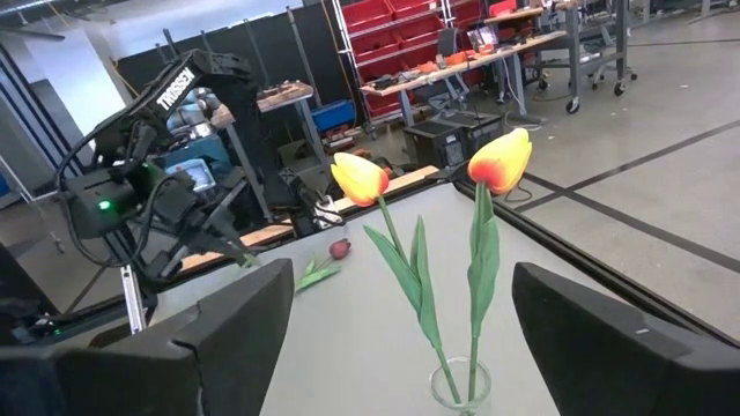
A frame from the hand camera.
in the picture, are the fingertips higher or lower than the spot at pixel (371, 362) higher
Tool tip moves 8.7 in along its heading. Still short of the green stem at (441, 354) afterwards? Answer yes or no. no
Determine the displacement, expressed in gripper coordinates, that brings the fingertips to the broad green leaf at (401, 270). right: 12 mm, down: 89 mm and forward: 157 mm
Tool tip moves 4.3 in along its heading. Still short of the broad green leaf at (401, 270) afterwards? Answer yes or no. yes
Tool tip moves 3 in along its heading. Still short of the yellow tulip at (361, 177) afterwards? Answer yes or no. yes
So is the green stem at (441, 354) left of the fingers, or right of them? right
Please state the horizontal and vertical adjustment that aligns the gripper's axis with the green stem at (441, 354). right: 44 mm and down: 156 mm
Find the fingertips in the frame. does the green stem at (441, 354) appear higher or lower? lower
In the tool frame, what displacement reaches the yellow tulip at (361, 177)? left: 19 mm, down: 21 mm and forward: 179 mm
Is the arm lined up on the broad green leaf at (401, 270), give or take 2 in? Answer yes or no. no
